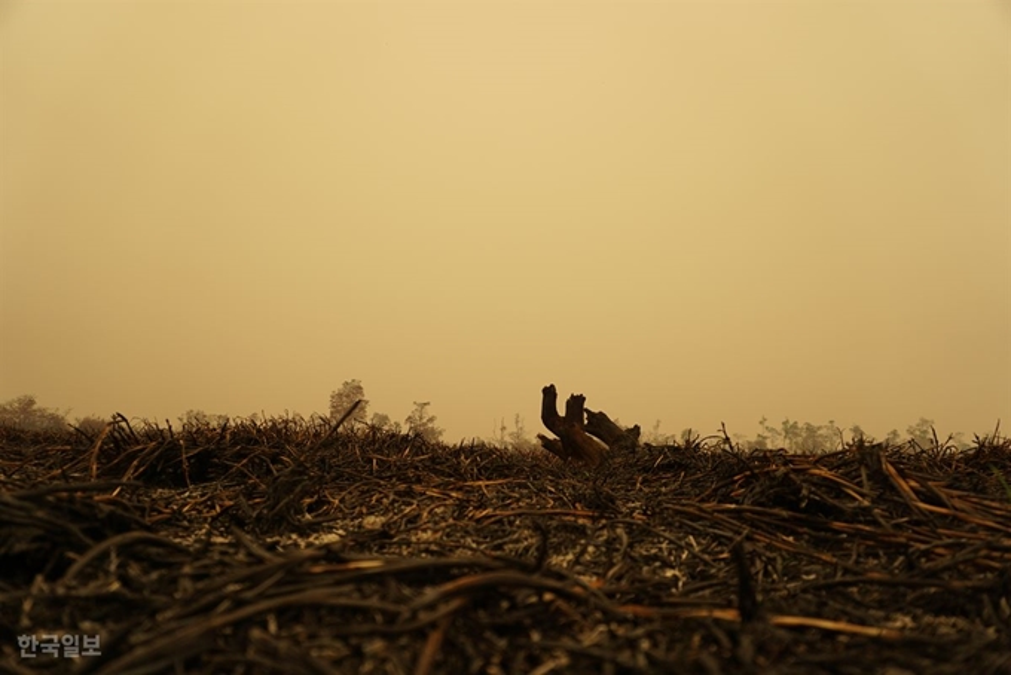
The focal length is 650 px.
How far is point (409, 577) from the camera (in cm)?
179.7
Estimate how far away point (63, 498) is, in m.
1.977
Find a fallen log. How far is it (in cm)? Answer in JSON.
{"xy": [582, 430], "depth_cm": 460.2}
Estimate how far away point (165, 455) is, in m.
2.920
